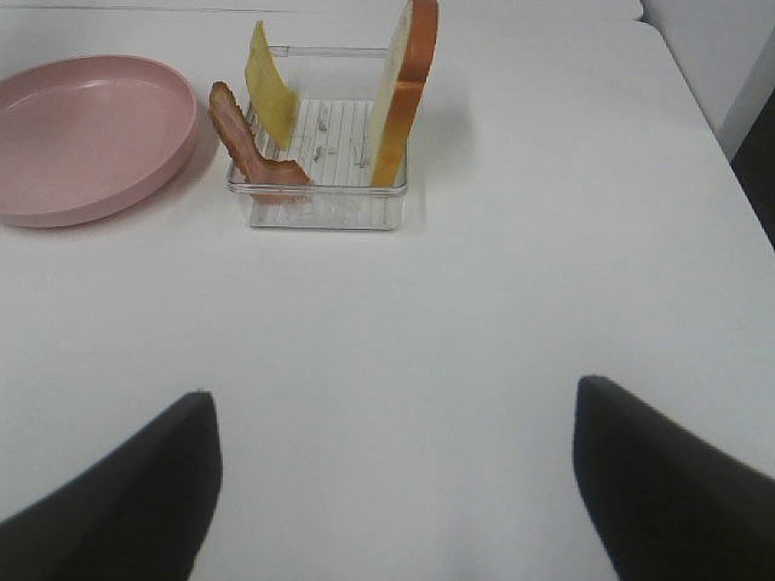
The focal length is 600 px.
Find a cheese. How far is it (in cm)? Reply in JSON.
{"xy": [275, 103], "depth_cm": 53.3}
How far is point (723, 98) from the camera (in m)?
0.543
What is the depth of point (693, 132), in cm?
55.3
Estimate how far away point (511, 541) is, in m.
0.327
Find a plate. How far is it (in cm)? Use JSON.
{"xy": [98, 130], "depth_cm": 54.3}
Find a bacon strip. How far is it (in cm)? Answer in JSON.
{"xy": [233, 127], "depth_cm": 44.2}
